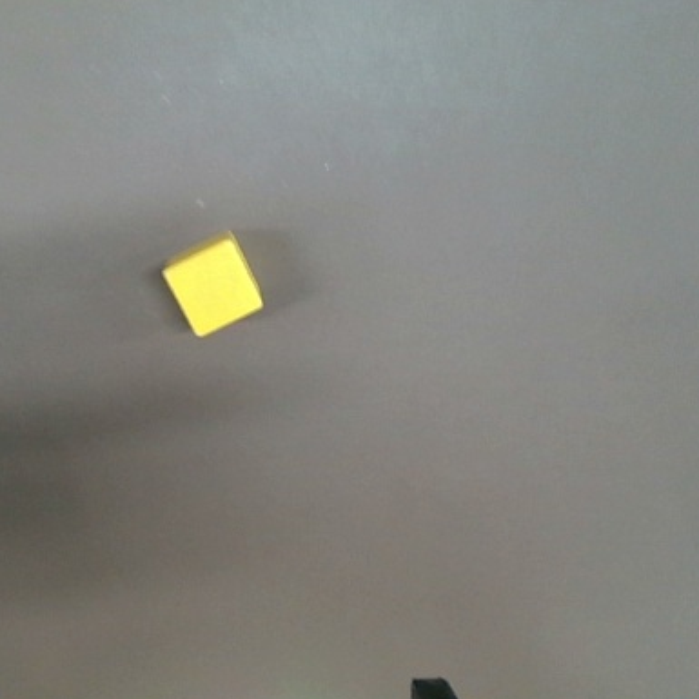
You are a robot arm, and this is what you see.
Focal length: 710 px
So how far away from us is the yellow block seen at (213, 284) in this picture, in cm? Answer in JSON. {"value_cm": 46.9}
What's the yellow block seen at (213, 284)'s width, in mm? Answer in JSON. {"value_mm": 52}
